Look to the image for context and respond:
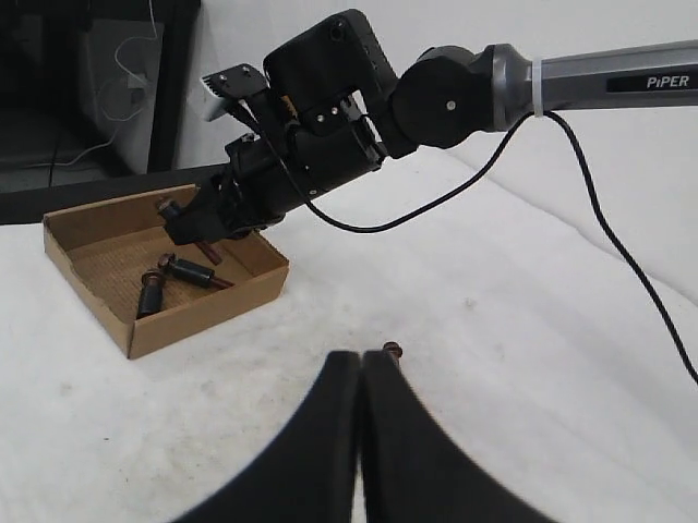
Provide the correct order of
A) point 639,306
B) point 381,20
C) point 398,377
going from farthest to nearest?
point 381,20 → point 639,306 → point 398,377

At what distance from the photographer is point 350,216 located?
68.7 centimetres

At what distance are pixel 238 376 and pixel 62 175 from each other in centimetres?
158.4

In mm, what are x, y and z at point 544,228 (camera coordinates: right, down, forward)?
(295, -15, 820)

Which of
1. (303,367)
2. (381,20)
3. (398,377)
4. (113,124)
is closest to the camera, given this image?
(398,377)

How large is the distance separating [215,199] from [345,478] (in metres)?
0.361

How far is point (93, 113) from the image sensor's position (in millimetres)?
1849

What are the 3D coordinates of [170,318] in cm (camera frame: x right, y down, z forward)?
(-13.8, 6.2, 41.5)

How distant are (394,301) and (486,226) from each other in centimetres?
26.5

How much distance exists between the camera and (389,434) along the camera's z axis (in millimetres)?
81

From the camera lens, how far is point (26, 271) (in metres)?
0.459

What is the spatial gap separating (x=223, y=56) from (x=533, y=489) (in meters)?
1.204

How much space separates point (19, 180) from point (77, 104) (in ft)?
1.289

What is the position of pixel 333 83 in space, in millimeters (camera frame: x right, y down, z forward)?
(-11, -105, 366)

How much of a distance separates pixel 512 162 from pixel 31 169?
154.1cm

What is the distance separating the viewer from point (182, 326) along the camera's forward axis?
43.2 centimetres

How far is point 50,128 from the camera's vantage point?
6.421 ft

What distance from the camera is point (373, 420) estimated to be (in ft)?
0.290

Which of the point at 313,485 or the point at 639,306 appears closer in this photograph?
the point at 313,485

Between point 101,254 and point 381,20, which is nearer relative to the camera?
point 101,254

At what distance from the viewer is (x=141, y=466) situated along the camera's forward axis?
351 millimetres

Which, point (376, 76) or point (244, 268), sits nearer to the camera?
point (376, 76)

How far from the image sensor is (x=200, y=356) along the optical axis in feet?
1.433
